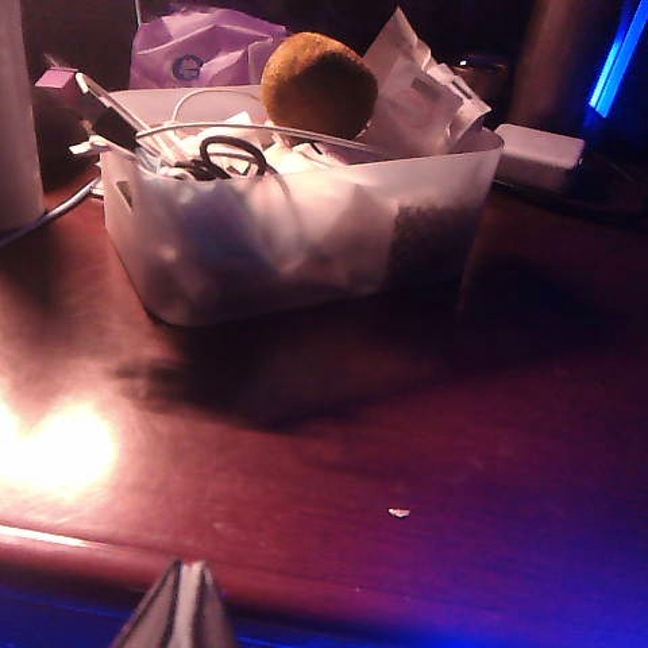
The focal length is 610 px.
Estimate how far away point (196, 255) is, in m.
0.310
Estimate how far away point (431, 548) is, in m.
0.232
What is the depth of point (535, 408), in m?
0.300
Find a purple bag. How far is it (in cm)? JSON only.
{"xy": [191, 47], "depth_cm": 53.8}
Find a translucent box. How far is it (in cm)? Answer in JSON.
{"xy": [215, 250], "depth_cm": 31.0}
